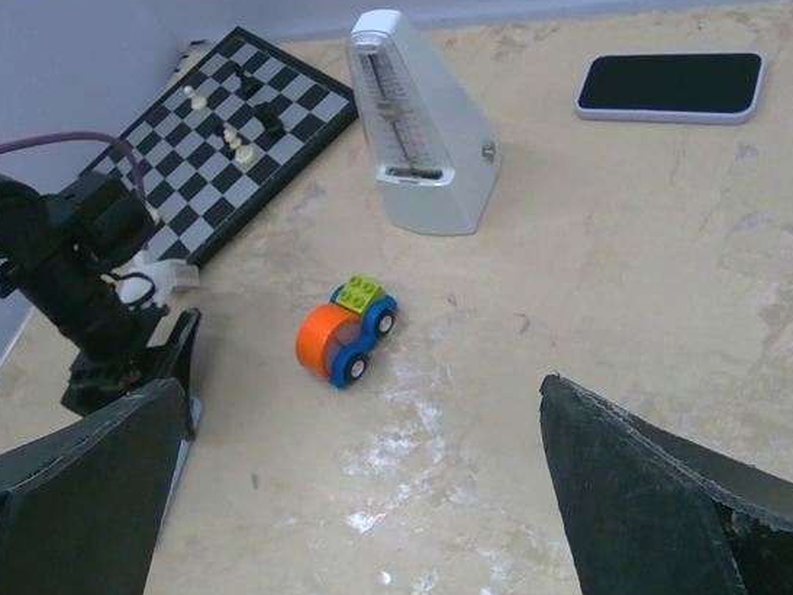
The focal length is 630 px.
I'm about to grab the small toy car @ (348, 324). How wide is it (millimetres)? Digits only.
62
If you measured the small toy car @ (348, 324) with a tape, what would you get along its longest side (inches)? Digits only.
3.7
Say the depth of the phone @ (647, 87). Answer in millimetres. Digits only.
577
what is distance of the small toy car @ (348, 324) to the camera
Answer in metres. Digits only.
0.544
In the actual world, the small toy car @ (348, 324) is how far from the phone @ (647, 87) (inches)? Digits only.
13.9
